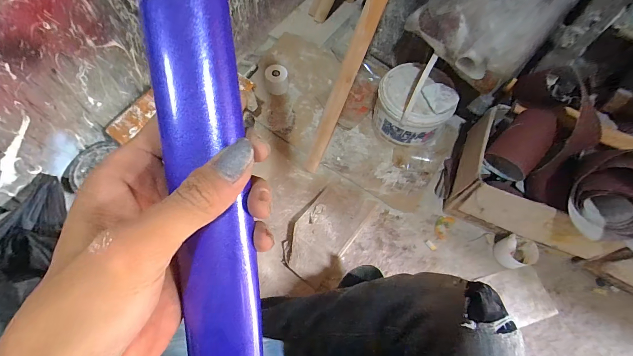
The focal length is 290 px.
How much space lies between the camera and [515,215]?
59.2 cm

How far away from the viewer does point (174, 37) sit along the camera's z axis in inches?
5.24

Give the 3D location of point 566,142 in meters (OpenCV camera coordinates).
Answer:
(0.431, -0.061, 0.500)

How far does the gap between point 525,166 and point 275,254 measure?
52.8 centimetres

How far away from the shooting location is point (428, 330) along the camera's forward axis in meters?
0.299

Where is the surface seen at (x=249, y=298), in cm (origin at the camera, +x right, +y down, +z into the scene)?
(-3.4, 6.0, 14.5)

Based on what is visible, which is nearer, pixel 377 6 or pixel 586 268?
pixel 377 6

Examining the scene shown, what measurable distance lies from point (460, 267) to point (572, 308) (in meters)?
0.249

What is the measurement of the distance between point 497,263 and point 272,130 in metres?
0.633

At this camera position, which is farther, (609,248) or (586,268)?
(586,268)

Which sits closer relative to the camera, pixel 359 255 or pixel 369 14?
pixel 369 14

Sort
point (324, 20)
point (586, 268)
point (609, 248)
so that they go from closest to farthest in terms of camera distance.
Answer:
1. point (609, 248)
2. point (586, 268)
3. point (324, 20)

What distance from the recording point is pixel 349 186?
713 mm

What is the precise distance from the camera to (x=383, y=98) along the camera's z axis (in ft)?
2.235

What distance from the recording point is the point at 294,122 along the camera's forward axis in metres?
0.801

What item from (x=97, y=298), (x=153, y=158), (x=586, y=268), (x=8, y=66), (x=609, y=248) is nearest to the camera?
(x=97, y=298)

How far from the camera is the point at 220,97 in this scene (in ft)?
0.436

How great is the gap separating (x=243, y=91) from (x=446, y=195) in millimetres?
539

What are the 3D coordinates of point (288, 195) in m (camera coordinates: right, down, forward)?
(-0.070, 0.043, 0.718)

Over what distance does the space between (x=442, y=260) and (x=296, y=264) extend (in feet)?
1.074

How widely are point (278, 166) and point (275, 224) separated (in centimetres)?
15.7

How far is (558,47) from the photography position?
1.800ft

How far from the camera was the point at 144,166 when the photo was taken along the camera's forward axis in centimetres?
13.3
